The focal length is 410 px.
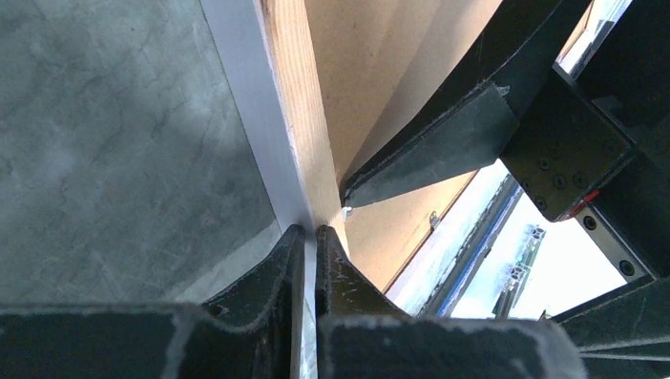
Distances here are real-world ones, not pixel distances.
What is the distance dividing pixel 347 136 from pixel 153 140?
0.074 meters

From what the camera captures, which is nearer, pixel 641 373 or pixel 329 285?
pixel 329 285

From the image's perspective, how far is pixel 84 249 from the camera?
10.0cm

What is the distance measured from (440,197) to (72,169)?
226 millimetres

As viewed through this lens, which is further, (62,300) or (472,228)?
(472,228)

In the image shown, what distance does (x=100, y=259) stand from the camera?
104 millimetres

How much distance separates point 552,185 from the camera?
0.536 ft

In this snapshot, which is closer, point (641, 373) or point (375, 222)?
point (641, 373)

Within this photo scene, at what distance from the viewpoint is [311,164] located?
126 millimetres

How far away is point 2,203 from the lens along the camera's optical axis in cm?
8.2

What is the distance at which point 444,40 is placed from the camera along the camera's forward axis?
0.187m

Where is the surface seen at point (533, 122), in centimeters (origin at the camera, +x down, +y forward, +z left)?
(-2.7, 16.4, -7.9)

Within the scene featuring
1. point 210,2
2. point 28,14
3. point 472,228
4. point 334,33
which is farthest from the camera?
point 472,228

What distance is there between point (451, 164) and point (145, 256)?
12.0 centimetres

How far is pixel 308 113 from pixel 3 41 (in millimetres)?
68

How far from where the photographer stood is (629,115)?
139 millimetres

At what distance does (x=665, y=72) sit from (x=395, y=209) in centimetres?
12.6

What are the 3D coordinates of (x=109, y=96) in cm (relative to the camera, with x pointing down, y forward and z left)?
(-2.1, 9.0, 5.0)

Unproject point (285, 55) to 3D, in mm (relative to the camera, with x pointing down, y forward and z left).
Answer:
(-33, 100, 12)

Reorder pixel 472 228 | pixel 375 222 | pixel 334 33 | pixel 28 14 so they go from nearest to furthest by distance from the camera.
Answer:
pixel 28 14 < pixel 334 33 < pixel 375 222 < pixel 472 228

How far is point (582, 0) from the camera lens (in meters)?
0.123

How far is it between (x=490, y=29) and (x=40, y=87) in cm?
13.0

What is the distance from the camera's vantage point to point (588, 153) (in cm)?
14.5
